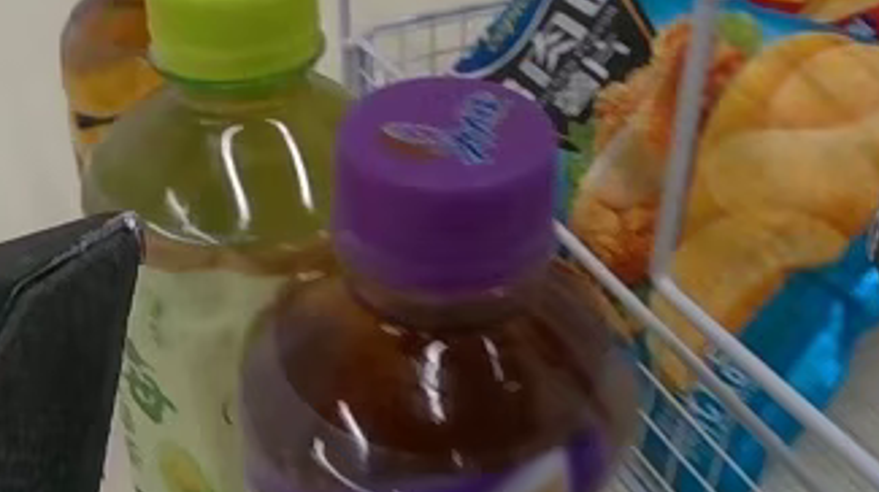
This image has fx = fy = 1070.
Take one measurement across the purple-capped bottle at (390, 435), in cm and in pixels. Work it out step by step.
True size ≈ 5.7 cm
Endpoints: (242, 435), (631, 435)
Apparent size = 631 - 242 = 389 px
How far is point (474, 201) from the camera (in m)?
0.132
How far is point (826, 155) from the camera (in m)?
0.254
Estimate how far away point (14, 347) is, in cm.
7.2
